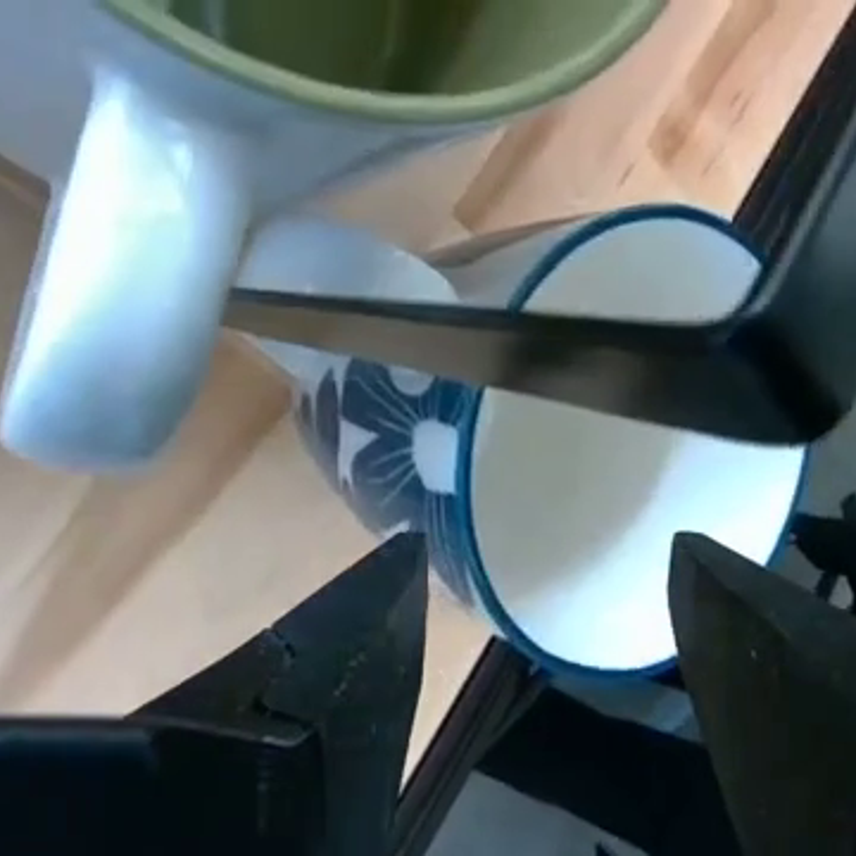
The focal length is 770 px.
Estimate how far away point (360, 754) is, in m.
0.066
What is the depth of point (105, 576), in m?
0.190
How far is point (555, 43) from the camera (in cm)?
10.1
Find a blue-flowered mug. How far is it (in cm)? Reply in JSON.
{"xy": [545, 488], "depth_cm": 13.6}
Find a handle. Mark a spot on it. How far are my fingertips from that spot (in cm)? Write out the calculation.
Where the fingertips would meet: pixel (562, 569), depth ≈ 11.0 cm
Handle: pixel (148, 212), depth ≈ 7.0 cm
Ahead = object depth - fingertip depth = 7.0 - 11.0 = -4.0 cm
Right of the fingertips ≈ -4.1 cm
Down from the fingertips ≈ -3.9 cm
Distance = √(ahead² + right² + down²) = √((-4.0)² + (-4.1)² + (-3.9)²) = 6.9 cm
